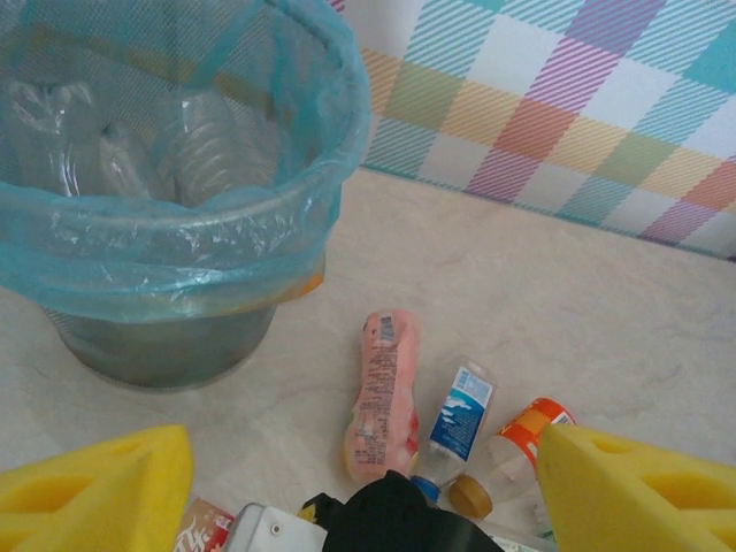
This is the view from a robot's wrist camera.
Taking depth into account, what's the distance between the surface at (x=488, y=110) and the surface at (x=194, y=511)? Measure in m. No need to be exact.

0.59 metres

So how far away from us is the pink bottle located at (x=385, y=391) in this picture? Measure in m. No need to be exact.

0.43 metres

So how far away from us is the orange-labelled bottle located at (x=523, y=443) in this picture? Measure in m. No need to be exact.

0.44 metres

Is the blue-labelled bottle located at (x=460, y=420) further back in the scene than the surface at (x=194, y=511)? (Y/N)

Y

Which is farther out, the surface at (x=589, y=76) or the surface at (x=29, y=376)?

the surface at (x=589, y=76)

